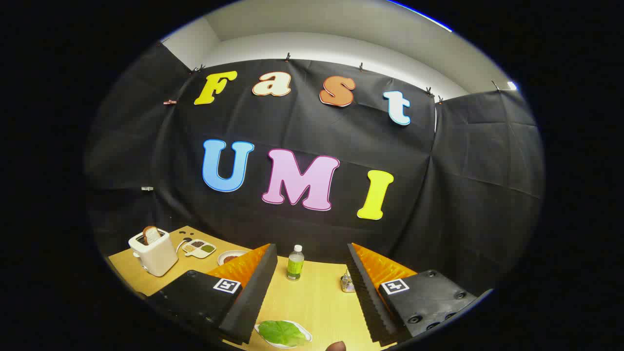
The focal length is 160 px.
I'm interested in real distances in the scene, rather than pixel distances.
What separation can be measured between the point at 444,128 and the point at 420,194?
528 mm

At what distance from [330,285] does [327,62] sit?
1.420 m

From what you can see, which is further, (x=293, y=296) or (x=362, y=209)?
(x=362, y=209)

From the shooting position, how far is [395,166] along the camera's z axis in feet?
2.657

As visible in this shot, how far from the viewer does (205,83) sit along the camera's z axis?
71.5cm

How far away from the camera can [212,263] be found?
0.518 m

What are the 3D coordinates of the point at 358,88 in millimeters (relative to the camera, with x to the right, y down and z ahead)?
(245, -635, 772)

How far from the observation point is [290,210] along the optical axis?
2.617 ft

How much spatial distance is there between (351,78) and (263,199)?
0.961 meters

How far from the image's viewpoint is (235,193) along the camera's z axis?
0.781 meters

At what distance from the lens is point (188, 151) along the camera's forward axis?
0.751 meters

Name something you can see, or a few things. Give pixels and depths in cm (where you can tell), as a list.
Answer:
- white divided dish [199, 248]: 56.7 cm
- white tray [306, 334]
- green label [295, 266]: 53.8 cm
- white toaster [154, 253]
- small glass jar [347, 282]
- table [316, 298]: 45.4 cm

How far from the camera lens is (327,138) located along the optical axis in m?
0.783

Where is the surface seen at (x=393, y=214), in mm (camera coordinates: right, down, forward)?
(440, 214, 830)

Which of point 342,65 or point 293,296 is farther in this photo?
point 342,65

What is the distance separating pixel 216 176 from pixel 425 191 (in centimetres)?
122.2

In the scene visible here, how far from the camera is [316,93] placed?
2.512 feet
